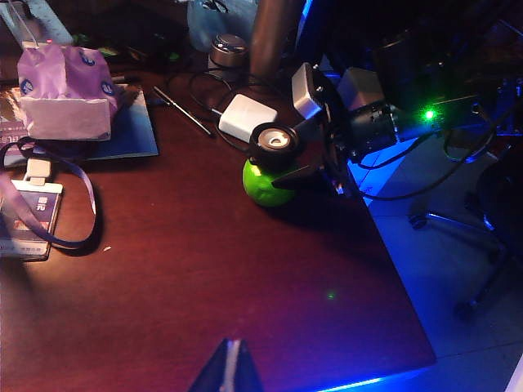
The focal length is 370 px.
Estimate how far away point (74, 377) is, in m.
0.356
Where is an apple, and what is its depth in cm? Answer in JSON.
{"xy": [264, 186], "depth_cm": 49.3}
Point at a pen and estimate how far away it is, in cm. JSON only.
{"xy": [184, 110], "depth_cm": 61.6}
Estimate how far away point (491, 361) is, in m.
1.364
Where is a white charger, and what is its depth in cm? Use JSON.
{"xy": [248, 117], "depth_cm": 60.9}
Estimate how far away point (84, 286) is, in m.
0.411
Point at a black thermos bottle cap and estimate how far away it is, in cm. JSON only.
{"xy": [274, 143], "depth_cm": 46.8}
